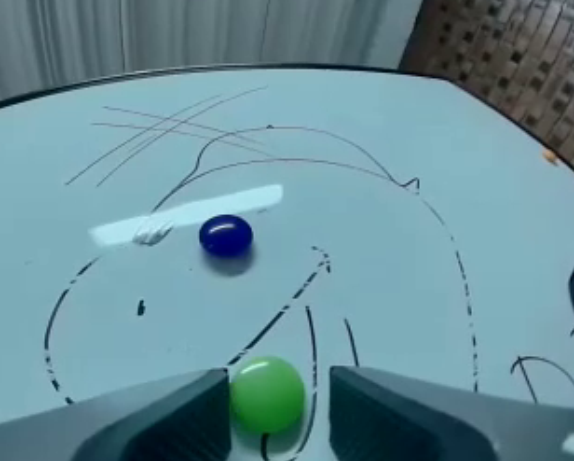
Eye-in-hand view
Pick the farther one: pixel (x=530, y=195) or the green magnet at (x=267, y=396).
(A) pixel (x=530, y=195)
(B) the green magnet at (x=267, y=396)
Answer: (A) pixel (x=530, y=195)
Distance of pixel (x=310, y=146) from the lens?
(A) 43.8 centimeters
(B) 82.4 centimeters
(C) 155.0 centimeters
(D) 23.3 centimeters
Answer: (D) 23.3 centimeters
Which one is farther, camera-wise: pixel (x=483, y=30) or pixel (x=248, y=284)?
(A) pixel (x=483, y=30)
(B) pixel (x=248, y=284)
Answer: (A) pixel (x=483, y=30)
Depth ordering question: pixel (x=243, y=27) in front of pixel (x=245, y=243) relative to the camera?
(A) No
(B) Yes
Answer: (A) No
